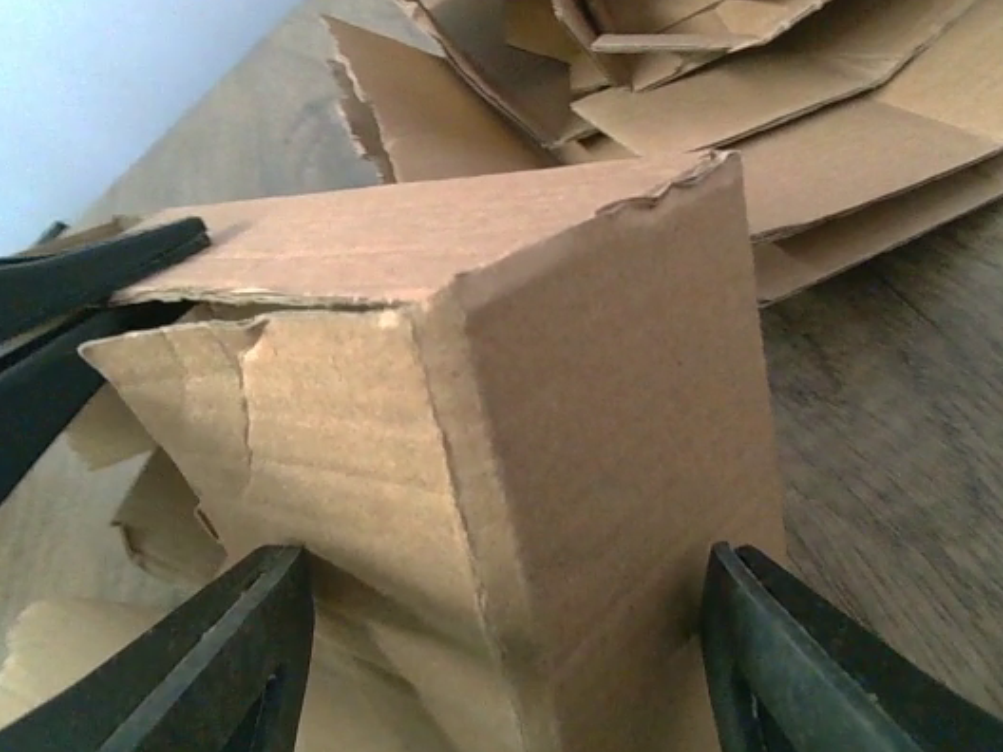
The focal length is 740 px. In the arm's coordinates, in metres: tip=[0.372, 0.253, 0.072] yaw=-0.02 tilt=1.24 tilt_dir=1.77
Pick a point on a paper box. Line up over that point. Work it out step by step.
Paper box: at (479, 388)
Going straight down, the gripper lands at: (506, 588)
Gap right in the image ≈ 0.020 m, after correcting for the viewing angle (in raw pixels, the point is left of the landing spot)
Gap up in the image ≈ 0.001 m
Image right, in the arm's axes = (cos(yaw), sin(yaw)) = (cos(-0.02), sin(-0.02)) = (1.000, -0.020)
Image up, in the arm's axes = (-sin(yaw), cos(yaw)) = (0.020, 1.000)
Move = gap right * image right + gap up * image up = 0.020 * (1.000, -0.020) + 0.001 * (0.020, 1.000) = (0.020, 0.001) m
Goal = tip + move = (0.372, 0.253) + (0.020, 0.001) = (0.392, 0.254) m
Length of the move = sqrt(0.020^2 + 0.001^2) = 0.02002 m
Already lined up (within 0.02 m)? 0.02002 >= 0.02, so no
